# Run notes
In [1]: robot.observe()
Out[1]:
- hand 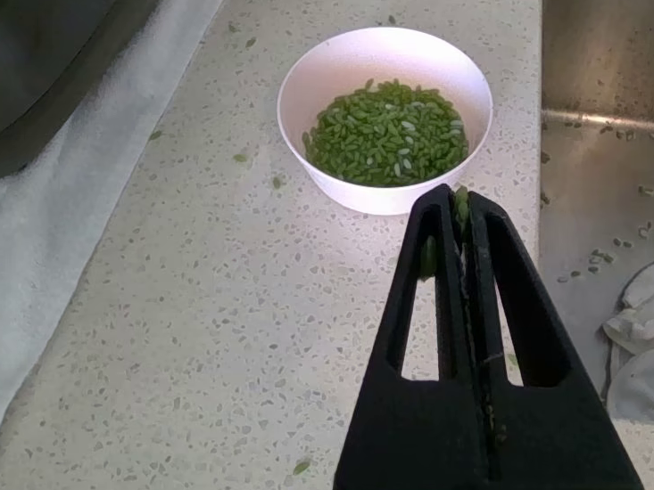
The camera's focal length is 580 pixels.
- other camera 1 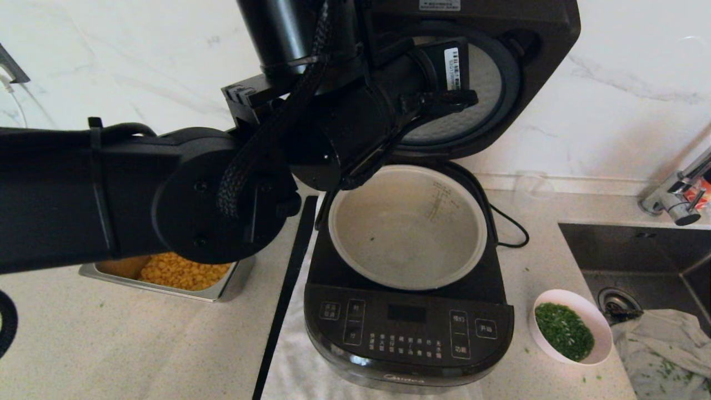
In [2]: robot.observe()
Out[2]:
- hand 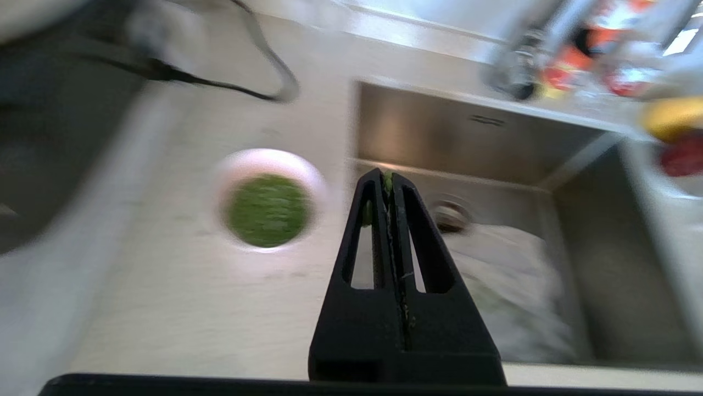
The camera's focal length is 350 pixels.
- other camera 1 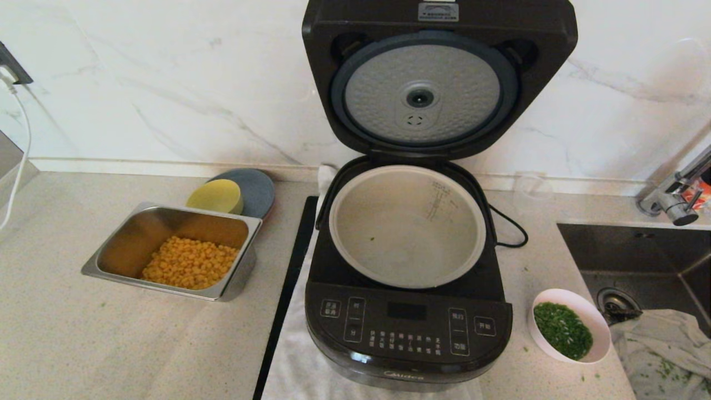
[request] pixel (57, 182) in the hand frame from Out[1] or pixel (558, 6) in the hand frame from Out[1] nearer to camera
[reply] pixel (57, 182) in the hand frame from Out[1]
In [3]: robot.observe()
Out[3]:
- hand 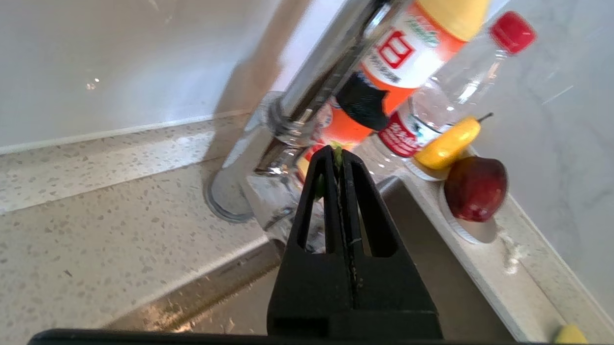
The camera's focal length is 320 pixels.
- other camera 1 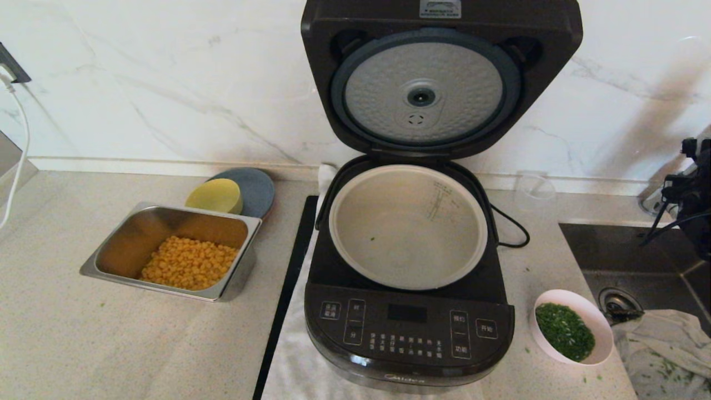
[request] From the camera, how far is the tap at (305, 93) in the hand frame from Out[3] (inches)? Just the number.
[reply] 7.1
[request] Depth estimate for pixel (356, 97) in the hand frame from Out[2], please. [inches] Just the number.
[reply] 22.2
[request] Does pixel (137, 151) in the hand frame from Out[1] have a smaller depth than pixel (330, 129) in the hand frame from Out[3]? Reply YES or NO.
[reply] NO
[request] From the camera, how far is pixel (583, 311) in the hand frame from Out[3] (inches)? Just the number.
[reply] 16.9
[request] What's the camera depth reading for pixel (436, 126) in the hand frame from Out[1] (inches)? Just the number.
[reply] 14.3
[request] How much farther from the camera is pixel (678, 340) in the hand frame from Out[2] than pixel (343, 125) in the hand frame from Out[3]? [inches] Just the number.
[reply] 8.9
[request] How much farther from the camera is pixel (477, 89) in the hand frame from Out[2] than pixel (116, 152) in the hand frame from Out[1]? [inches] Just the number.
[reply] 8.7
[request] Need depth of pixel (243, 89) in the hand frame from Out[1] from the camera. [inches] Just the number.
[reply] 16.5
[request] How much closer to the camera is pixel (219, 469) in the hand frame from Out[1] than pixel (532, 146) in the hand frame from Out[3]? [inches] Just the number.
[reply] 5.5
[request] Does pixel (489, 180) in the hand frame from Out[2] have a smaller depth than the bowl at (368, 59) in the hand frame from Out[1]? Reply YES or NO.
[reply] NO
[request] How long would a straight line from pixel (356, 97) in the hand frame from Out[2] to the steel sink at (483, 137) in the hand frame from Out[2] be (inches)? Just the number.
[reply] 10.7
